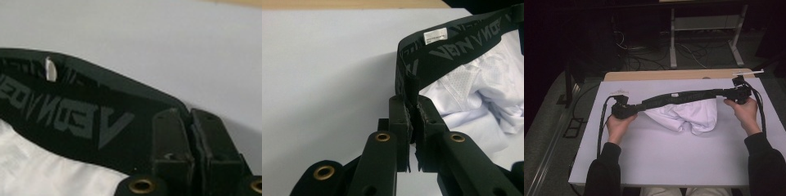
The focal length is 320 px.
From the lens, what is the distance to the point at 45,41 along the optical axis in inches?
15.58

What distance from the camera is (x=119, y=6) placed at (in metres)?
0.379

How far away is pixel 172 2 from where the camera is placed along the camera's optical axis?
34.4cm

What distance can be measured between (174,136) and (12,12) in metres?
0.467

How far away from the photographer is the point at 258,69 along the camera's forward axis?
0.796ft

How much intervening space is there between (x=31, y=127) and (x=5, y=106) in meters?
0.035

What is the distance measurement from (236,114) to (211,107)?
0.020 metres

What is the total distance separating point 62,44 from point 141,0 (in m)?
0.104

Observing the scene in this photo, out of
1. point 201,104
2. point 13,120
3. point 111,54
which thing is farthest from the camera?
point 111,54

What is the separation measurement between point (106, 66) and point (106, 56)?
15 millimetres

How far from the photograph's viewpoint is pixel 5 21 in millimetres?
481

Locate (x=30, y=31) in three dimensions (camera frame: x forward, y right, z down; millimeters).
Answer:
(429, -131, -87)

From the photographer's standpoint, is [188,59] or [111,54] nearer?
[188,59]

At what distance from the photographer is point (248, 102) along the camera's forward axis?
0.741 ft

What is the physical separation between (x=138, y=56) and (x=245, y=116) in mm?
126

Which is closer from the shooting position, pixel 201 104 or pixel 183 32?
pixel 201 104

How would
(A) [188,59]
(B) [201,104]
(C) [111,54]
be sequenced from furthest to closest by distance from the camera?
(C) [111,54] > (A) [188,59] > (B) [201,104]

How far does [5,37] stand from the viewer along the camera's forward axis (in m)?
0.449

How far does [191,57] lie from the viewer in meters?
0.279

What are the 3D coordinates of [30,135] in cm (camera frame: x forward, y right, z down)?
(20.3, -6.3, 2.4)

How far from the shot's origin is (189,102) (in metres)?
0.247

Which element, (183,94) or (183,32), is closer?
(183,94)

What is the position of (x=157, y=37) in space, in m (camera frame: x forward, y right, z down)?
(0.316, 0.026, -0.060)
